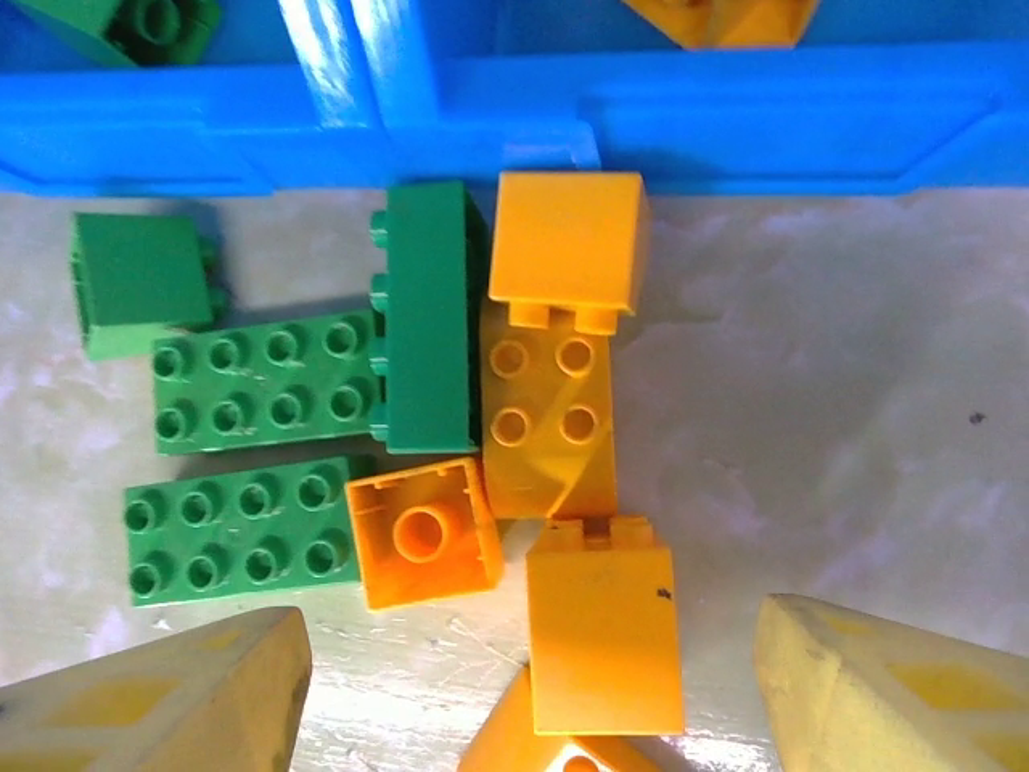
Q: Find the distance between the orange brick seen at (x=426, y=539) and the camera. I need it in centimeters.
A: I'd estimate 15.3cm.
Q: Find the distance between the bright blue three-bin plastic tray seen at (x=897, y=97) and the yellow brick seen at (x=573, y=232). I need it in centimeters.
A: Best guess: 6.5cm.
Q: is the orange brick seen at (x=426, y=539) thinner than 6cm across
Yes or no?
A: yes
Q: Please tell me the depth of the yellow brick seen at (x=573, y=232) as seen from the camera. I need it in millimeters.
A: I'd estimate 137mm.
